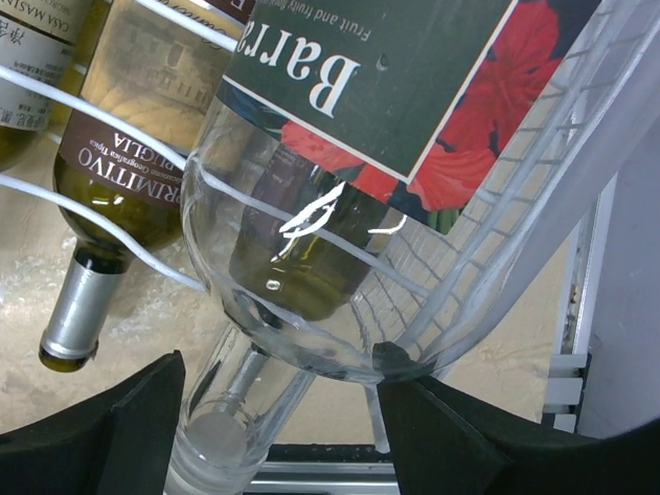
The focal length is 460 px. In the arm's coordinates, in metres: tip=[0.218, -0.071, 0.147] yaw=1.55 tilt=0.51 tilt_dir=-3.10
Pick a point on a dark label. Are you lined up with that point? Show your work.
Dark label: at (406, 76)
Going straight down, the gripper lands at: (280, 360)
Offset right in the image ≈ 0.022 m
Offset up in the image ≈ 0.077 m
Image right, in the arm's axes = (cos(yaw), sin(yaw)) = (cos(1.55), sin(1.55)) = (0.021, 1.000)
Image up, in the arm's axes = (-sin(yaw), cos(yaw)) = (-1.000, 0.021)
Move = offset right * image right + offset up * image up = 0.022 * (0.021, 1.000) + 0.077 * (-1.000, 0.021) = (-0.077, 0.024) m
Goal = tip + move = (0.218, -0.071) + (-0.077, 0.024) = (0.141, -0.047) m
Distance to move = sqrt((-0.077)^2 + 0.024^2) = 0.081 m
Lined up (within 0.02 m)? 0.081 >= 0.02, so no
